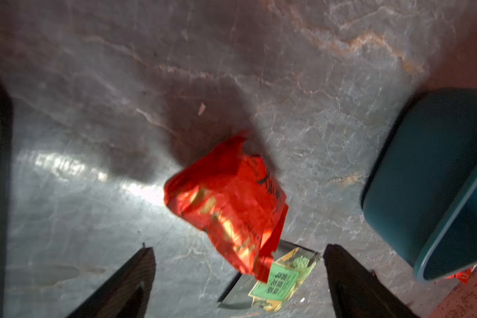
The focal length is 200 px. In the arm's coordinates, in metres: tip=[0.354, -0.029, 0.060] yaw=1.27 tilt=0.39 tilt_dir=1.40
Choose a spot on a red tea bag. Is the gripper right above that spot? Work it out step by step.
Red tea bag: at (229, 201)
Spot straight below the gripper: (236, 246)
Gap right in the picture: about -0.002 m
Gap up in the picture: about 0.023 m
Picture right, in the arm's axes = (cos(yaw), sin(yaw)) = (cos(1.27), sin(1.27)) = (0.296, 0.955)
Picture up, in the arm's axes = (-sin(yaw), cos(yaw)) = (-0.955, 0.296)
Move = gap right * picture right + gap up * picture up = -0.002 * (0.296, 0.955) + 0.023 * (-0.955, 0.296) = (-0.023, 0.005) m
Target = tip + move = (0.354, -0.029) + (-0.023, 0.005) = (0.331, -0.024) m
Distance to move = sqrt((-0.023)^2 + 0.005^2) = 0.024 m
Lined up (within 0.02 m)? 0.024 >= 0.02, so no
